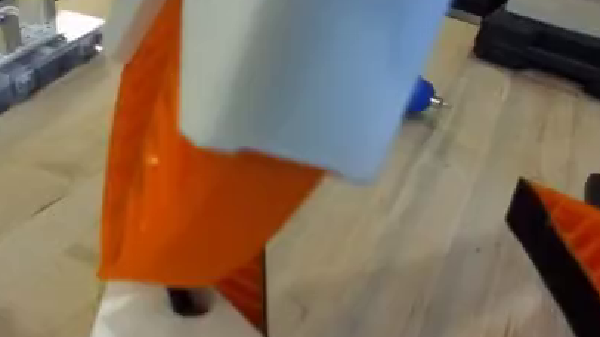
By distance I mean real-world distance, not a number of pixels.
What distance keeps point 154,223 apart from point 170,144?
18mm

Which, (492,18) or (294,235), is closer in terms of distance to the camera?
(294,235)

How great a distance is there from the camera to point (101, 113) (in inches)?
20.12

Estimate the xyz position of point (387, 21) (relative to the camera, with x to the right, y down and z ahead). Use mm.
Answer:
(15, -25, 93)

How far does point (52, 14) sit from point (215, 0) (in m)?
0.574

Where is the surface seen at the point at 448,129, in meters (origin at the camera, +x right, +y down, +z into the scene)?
(0.161, -0.043, 0.600)

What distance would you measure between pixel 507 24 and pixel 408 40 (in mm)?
755

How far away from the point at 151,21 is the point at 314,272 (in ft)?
0.886

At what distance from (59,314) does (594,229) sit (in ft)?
0.989

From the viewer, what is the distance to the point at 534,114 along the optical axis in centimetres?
66.8

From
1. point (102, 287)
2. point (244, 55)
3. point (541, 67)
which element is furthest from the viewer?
point (541, 67)

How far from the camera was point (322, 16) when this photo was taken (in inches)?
3.46

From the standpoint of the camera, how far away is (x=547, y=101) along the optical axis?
70.8cm

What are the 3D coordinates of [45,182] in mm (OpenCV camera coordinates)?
(-202, 11, 414)

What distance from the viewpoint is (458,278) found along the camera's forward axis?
1.335 feet

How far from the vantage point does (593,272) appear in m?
0.104

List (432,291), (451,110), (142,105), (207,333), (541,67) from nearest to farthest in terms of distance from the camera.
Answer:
(207,333)
(142,105)
(432,291)
(451,110)
(541,67)

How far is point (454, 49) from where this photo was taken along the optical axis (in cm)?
81.0

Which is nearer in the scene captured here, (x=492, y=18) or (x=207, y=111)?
(x=207, y=111)

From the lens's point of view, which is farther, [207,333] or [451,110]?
[451,110]

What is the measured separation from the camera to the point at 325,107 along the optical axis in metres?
0.094

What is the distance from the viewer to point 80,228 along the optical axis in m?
0.380
